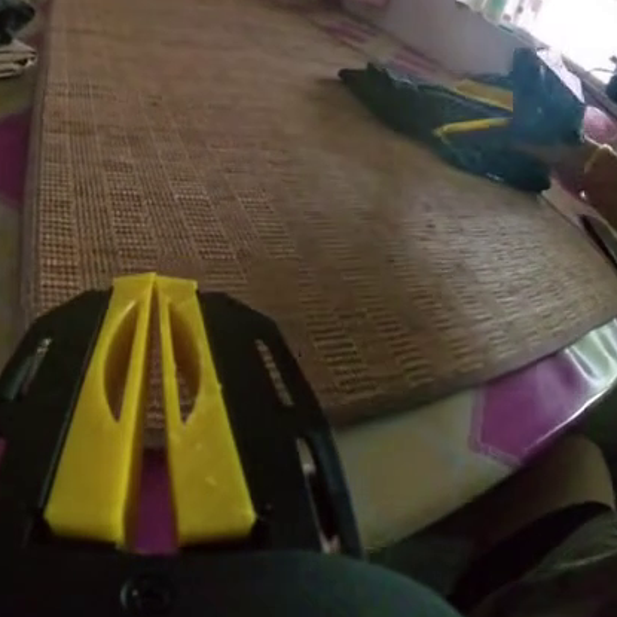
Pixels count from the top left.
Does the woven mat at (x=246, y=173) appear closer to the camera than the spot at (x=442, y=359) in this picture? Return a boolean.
False
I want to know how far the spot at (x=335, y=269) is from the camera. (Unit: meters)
0.404
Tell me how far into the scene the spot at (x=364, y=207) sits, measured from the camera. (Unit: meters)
0.506
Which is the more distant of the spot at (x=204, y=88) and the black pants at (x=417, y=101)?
black pants at (x=417, y=101)
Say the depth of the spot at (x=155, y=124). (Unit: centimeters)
45.9
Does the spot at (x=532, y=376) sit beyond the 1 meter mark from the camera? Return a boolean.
False
